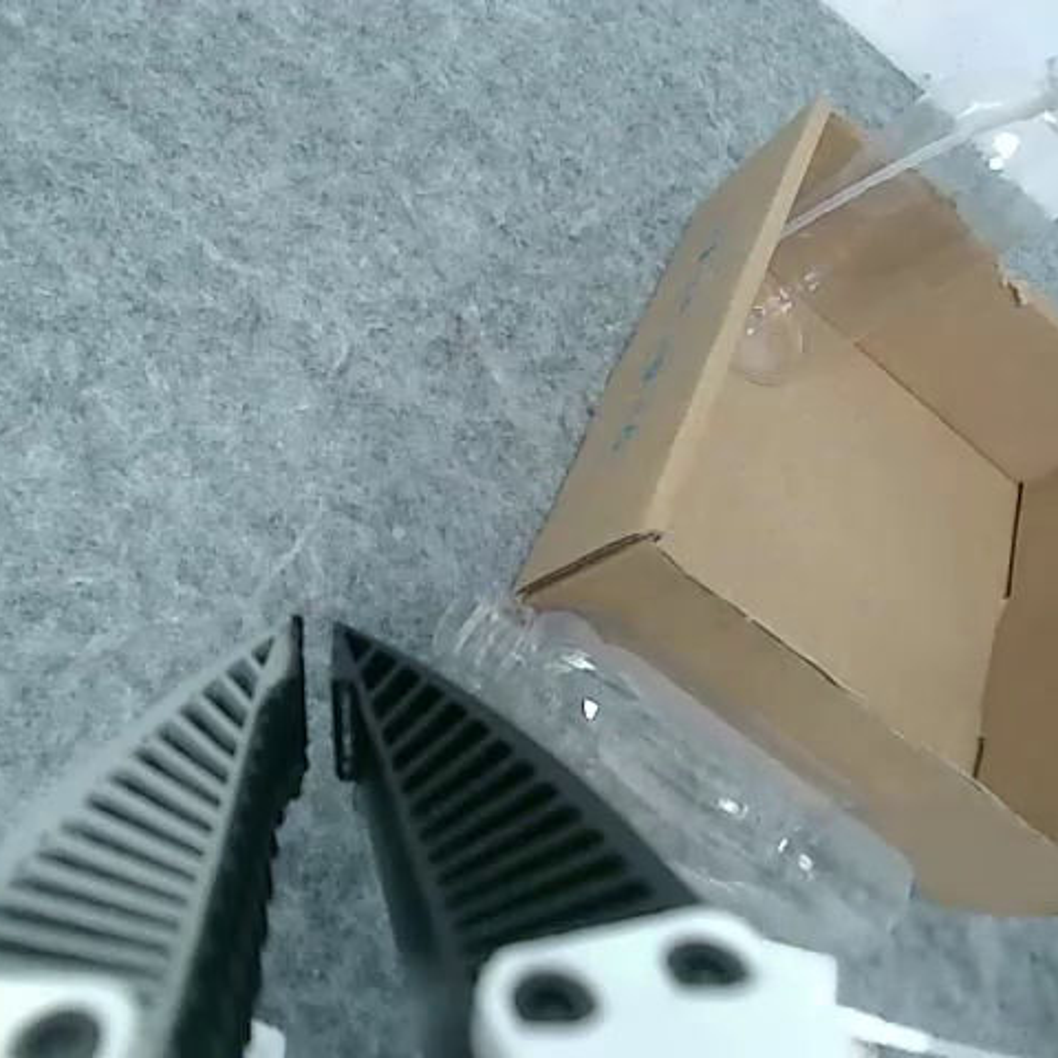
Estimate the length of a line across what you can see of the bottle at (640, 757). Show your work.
Physical size ≈ 12.6 cm
Opposite edges: (441, 619), (889, 929)
Size in pixels = √((889 - 441)² + (929 - 619)²) = 545 px
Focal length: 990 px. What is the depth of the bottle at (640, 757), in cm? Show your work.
Distance from the camera = focal length · physical size / size in pixels = 990 · 12.6 / 545 = 22.9 cm
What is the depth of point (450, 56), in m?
0.285
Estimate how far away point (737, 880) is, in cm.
21.6
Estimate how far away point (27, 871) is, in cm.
8.8
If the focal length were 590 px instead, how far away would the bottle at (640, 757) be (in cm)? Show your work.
Distance from the camera = focal length · physical size / size in pixels = 590 · 12.6 / 545 = 13.6 cm
